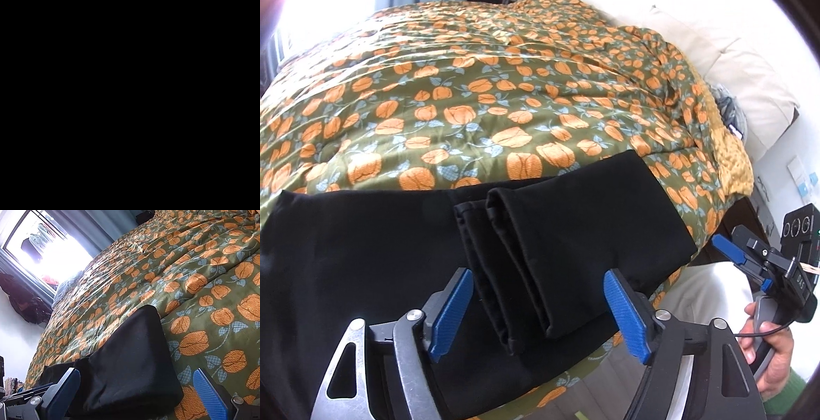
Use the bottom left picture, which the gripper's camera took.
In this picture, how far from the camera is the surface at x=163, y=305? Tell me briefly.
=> The z-distance from the camera to the surface at x=163, y=305 is 28.0cm.
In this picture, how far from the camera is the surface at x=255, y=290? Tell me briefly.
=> The z-distance from the camera to the surface at x=255, y=290 is 16.1cm.
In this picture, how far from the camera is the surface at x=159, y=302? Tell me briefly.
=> The z-distance from the camera to the surface at x=159, y=302 is 29.2cm.
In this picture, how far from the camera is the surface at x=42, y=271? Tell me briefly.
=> The z-distance from the camera to the surface at x=42, y=271 is 283.5cm.
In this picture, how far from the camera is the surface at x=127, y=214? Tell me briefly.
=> The z-distance from the camera to the surface at x=127, y=214 is 192.4cm.
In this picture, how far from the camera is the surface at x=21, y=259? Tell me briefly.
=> The z-distance from the camera to the surface at x=21, y=259 is 243.2cm.
